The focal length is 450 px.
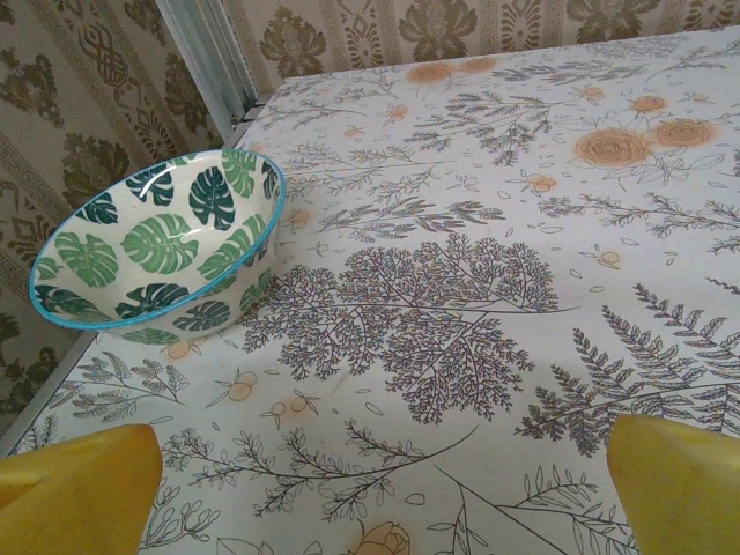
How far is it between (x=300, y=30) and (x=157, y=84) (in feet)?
0.46

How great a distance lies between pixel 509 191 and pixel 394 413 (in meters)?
0.15

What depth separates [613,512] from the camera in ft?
0.47

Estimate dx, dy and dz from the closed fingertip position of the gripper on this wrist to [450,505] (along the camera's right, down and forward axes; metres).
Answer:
(0.024, 0.043, 0.059)

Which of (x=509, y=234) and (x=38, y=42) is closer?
(x=509, y=234)

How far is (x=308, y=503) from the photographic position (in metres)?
0.16

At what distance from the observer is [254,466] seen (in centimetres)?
17.7

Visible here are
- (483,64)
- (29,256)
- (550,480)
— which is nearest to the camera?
(550,480)

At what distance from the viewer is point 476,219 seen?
248 mm

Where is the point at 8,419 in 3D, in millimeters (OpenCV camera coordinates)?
(-229, 88, 279)

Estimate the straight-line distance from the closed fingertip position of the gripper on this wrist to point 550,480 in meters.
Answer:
0.09

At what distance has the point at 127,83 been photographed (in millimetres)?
361

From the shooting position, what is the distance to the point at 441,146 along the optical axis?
11.98 inches

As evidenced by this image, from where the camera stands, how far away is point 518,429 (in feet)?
0.54

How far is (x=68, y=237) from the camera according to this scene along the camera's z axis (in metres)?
0.22

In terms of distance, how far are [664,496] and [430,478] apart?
0.311ft

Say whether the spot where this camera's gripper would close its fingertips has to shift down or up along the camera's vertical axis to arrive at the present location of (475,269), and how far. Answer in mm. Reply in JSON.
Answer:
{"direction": "up", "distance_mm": 38}

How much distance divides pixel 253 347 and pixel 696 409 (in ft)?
0.60

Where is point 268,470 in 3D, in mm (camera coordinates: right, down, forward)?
(-41, 75, 175)

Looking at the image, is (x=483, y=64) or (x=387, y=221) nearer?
(x=387, y=221)

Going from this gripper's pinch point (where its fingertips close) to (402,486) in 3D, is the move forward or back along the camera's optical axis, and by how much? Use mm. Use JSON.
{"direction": "forward", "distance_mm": 67}

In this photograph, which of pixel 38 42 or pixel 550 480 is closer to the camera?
pixel 550 480

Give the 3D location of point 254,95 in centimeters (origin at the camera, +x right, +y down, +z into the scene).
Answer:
(-12.6, -19.4, 47.5)

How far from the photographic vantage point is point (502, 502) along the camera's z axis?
15.0 cm

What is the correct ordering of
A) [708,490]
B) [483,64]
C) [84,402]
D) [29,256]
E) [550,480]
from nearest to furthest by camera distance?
[708,490], [550,480], [84,402], [29,256], [483,64]

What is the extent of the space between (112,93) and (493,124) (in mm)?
292
